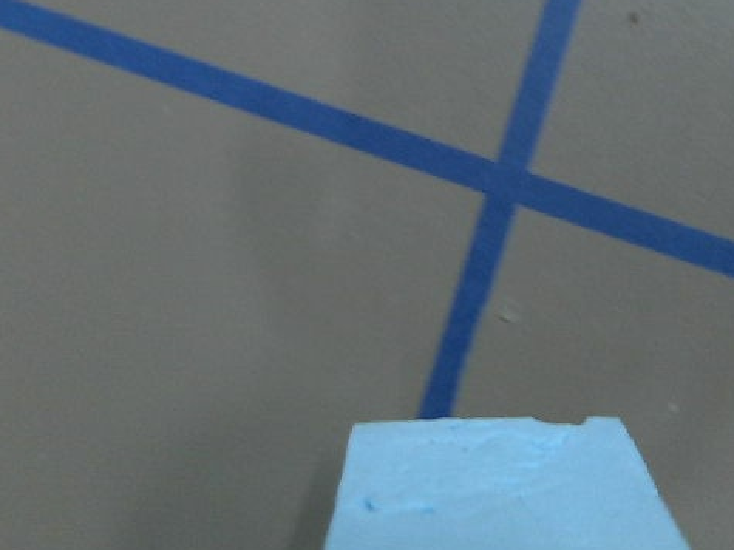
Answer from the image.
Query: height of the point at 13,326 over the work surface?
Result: 0.0 centimetres.
